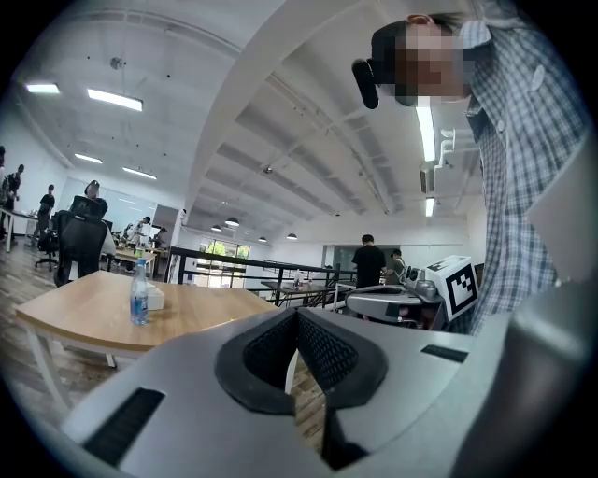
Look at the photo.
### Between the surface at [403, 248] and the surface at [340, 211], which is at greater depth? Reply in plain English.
The surface at [340, 211] is the farther one.

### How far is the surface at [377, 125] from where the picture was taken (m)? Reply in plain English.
1.80 m, roughly.

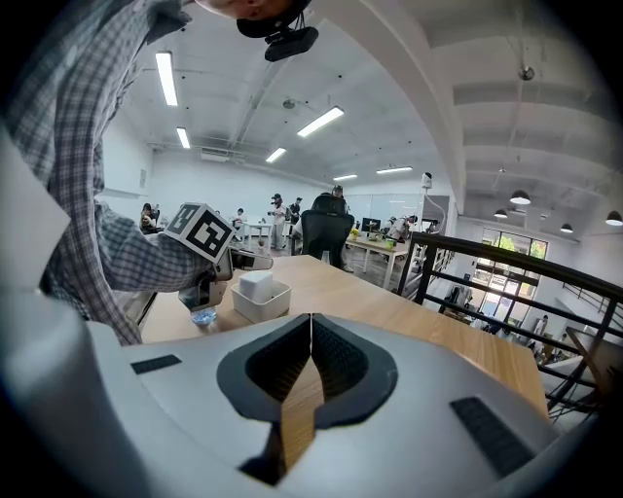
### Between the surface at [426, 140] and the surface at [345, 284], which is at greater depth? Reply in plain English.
The surface at [426, 140] is the farther one.

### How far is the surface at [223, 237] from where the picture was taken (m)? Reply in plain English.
0.20 m, roughly.

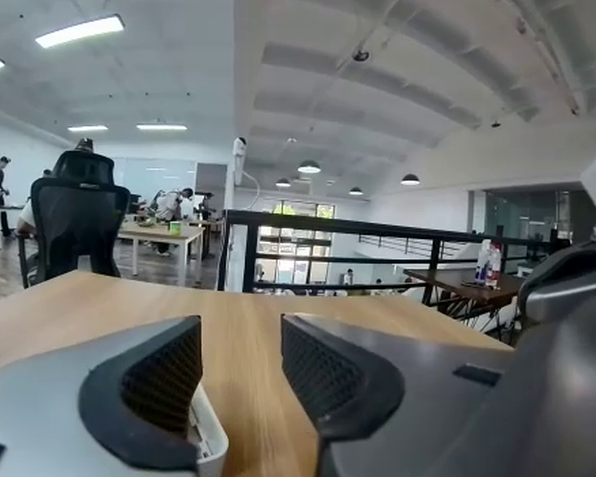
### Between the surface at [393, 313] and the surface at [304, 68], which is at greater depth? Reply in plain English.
The surface at [304, 68] is the farther one.

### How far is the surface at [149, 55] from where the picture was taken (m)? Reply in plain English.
2.04 m, roughly.

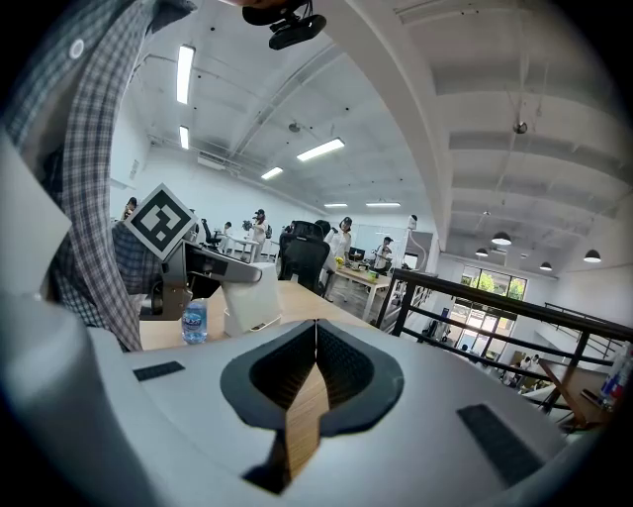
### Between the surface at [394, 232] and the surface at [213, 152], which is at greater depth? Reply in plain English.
The surface at [394, 232] is the farther one.

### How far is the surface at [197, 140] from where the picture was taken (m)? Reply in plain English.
3.31 m, roughly.

